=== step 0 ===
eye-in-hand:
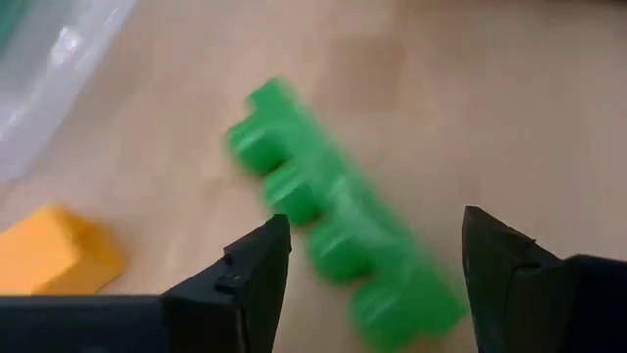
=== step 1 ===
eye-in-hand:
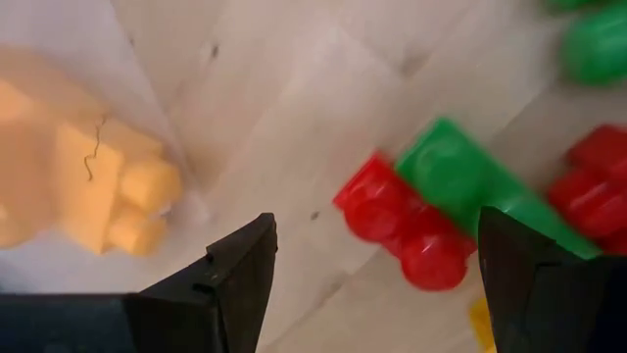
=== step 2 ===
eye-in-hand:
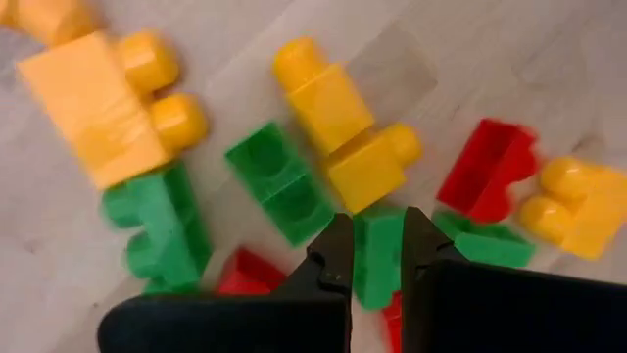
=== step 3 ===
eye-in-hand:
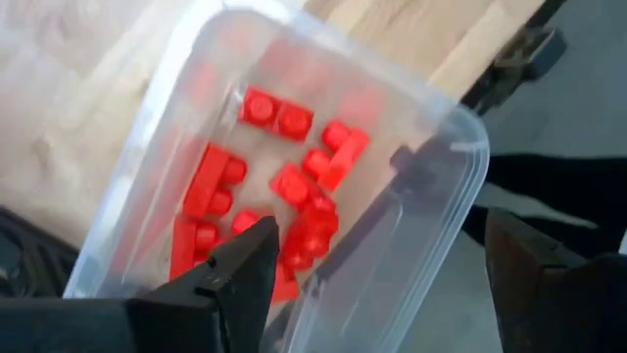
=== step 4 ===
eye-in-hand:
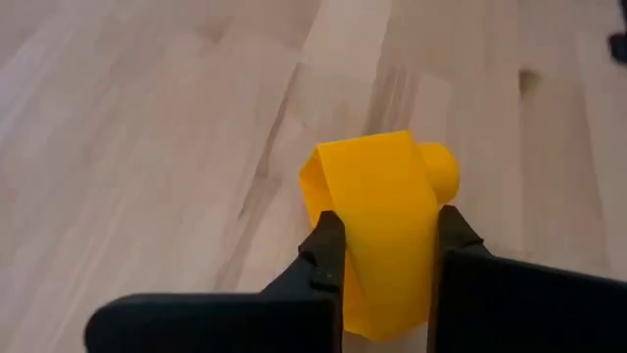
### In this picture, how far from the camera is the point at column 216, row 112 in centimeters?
approx. 16.7 centimeters

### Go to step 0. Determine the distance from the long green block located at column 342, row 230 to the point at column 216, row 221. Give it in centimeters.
approx. 6.6 centimeters

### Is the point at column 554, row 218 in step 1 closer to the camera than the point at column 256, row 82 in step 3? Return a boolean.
true

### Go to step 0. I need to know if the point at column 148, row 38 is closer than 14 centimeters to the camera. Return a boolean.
false

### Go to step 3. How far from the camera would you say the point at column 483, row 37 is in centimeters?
approx. 33.8 centimeters

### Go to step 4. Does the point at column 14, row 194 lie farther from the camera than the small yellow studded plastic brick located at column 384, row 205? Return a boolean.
true

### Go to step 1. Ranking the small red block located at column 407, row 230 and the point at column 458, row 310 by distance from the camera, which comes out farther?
the point at column 458, row 310

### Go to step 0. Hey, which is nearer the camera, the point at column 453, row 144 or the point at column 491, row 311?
the point at column 491, row 311

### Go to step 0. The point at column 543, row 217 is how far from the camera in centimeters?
approx. 15.4 centimeters

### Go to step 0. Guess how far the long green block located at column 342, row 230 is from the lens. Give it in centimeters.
approx. 12.9 centimeters

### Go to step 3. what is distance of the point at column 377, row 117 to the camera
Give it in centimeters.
approx. 32.9 centimeters

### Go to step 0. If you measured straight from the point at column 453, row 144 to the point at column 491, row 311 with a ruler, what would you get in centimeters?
approx. 11.3 centimeters

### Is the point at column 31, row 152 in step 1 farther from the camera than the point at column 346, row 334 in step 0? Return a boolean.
true

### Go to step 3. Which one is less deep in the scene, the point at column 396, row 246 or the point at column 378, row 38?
the point at column 396, row 246

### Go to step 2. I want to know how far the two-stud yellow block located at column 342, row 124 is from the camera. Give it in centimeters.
approx. 16.6 centimeters

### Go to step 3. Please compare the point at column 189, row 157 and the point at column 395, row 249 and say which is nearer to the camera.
the point at column 395, row 249

